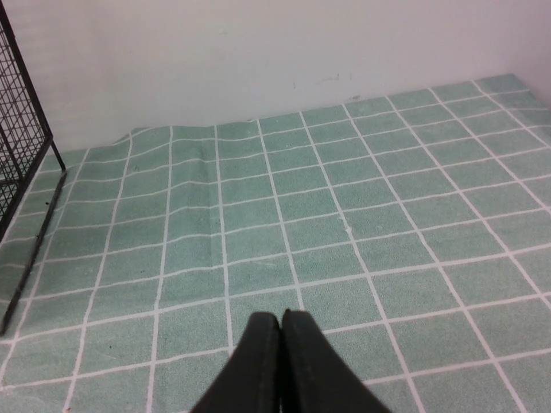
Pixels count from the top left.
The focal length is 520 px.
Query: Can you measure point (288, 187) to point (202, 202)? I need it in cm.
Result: 7.9 centimeters
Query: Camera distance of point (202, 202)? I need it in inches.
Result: 18.2 inches
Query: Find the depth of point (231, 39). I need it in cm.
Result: 54.6 centimeters
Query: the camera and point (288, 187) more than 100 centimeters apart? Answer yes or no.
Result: no
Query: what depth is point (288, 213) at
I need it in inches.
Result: 17.3 inches
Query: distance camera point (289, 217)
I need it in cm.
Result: 43.2 centimeters
